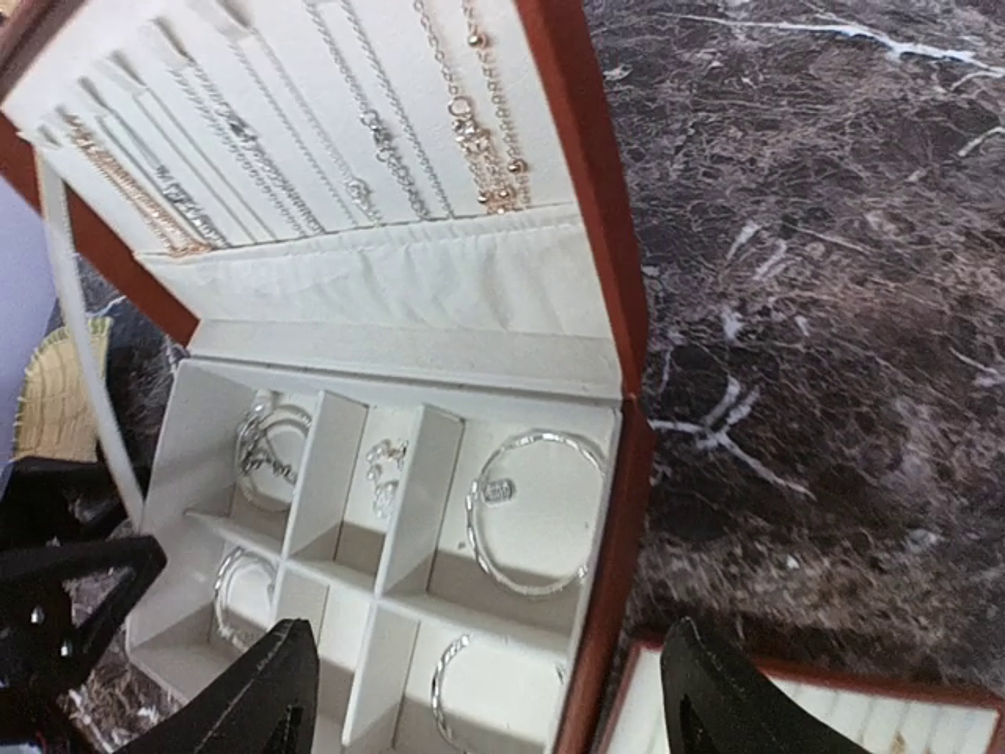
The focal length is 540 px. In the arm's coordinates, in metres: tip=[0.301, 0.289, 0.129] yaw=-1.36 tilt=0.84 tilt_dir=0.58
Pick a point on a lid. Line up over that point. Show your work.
Lid: at (525, 299)
Where the gripper would land: (568, 615)
Gap right in the picture ≈ -0.005 m
Gap up in the picture ≈ 0.094 m
Picture right, in the arm's axes = (cos(yaw), sin(yaw)) = (cos(-1.36), sin(-1.36)) = (0.209, -0.978)
Picture up, in the arm's axes = (-sin(yaw), cos(yaw)) = (0.978, 0.209)
Move = gap right × picture right + gap up × picture up = -0.005 × (0.209, -0.978) + 0.094 × (0.978, 0.209) = (0.091, 0.025) m
New position = tip + move = (0.301, 0.289) + (0.091, 0.025) = (0.392, 0.314) m
Length of the move = √(0.091² + 0.025²) = 0.094 m
Lined up before moving (within 0.02 m)? 0.094 ≥ 0.02, so no
